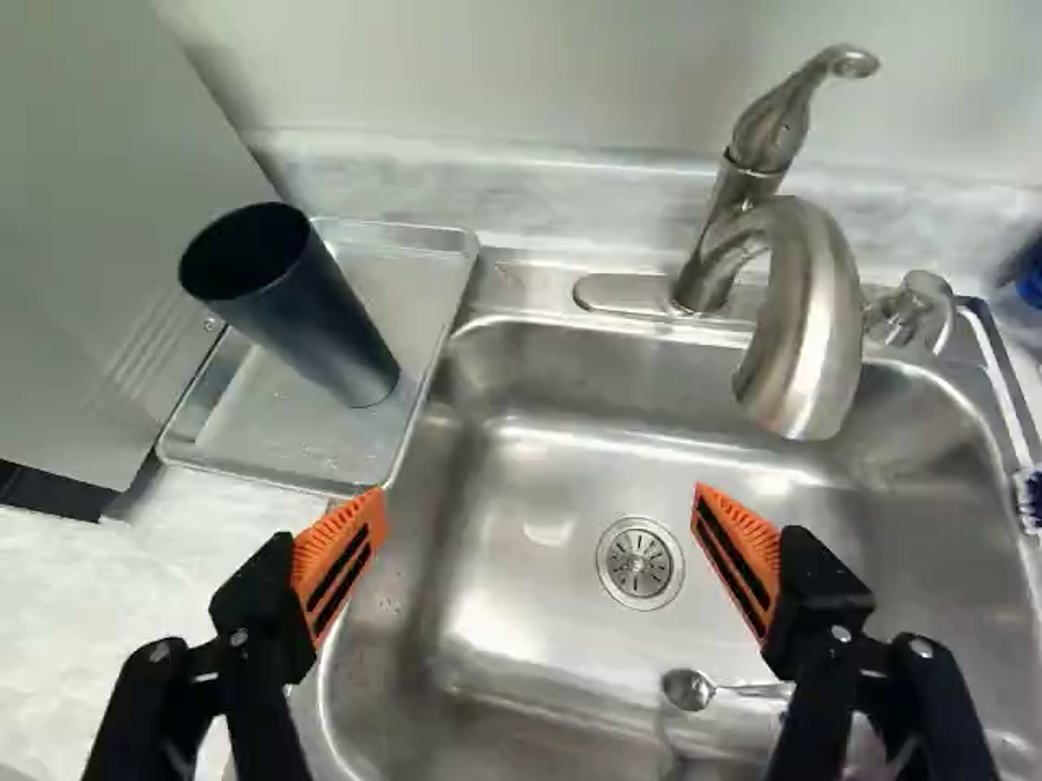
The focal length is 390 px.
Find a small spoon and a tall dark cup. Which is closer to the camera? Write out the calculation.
Small spoon: pixel (687, 690), depth ≈ 44.7 cm
Tall dark cup: pixel (326, 318), depth ≈ 27.7 cm
Depths: 27.7 < 44.7
Closer to the camera: tall dark cup
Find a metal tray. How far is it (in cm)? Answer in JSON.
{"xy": [269, 427], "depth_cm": 37.9}
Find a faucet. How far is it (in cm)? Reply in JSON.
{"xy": [806, 318], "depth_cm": 17.0}
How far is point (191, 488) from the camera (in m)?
0.359
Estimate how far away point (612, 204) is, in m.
0.421
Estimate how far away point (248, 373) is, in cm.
41.1
